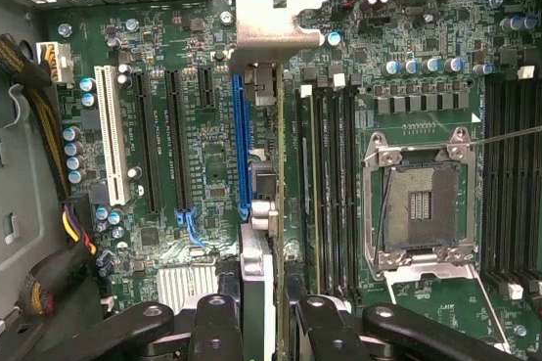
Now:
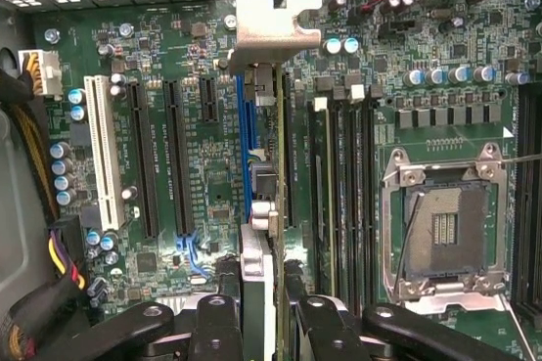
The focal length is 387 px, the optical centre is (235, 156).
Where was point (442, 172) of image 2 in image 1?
[417, 153]
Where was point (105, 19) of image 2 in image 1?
[112, 15]
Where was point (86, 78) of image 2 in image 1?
[96, 68]
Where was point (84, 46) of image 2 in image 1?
[94, 39]
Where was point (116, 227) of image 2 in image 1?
[123, 203]
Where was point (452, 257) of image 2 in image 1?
[427, 231]
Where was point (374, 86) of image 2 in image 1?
[354, 75]
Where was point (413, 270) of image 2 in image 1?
[391, 243]
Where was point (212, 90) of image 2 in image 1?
[209, 79]
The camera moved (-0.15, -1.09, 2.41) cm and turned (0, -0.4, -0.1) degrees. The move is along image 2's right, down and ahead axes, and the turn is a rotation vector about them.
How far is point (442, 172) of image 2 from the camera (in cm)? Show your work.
In image 1: (417, 153)
Lens distortion: small
Corrected for the turn = (417, 153) rotated by (0, 0.4, 0.1) degrees = (420, 153)
Shift in x = 420 − 442 = -22 px
Pixels from centre = 420 − 235 = 185 px
Depth = (focal length × move right − pixels from centre × move ahead) / shift = (387 × (-0.15) − 185 × 2.41) / (-22) = (-58.05 − 445.85) / (-22) = -503.9 / (-22) = 22.9 cm
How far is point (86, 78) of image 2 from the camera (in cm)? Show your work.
In image 1: (96, 68)
Lens distortion: small
Corrected for the turn = (96, 68) rotated by (0, 0.4, 0.1) degrees = (99, 68)
Shift in x = 99 − 86 = 13 px
Pixels from centre = 99 − 235 = -136 px
Depth = (focal length × move right − pixels from centre × move ahead) / shift = (387 × (-0.15) − (-136) × 2.41) / 13 = (-58.05 − (-327.76)) / 13 = 269.71 / 13 = 20.7 cm
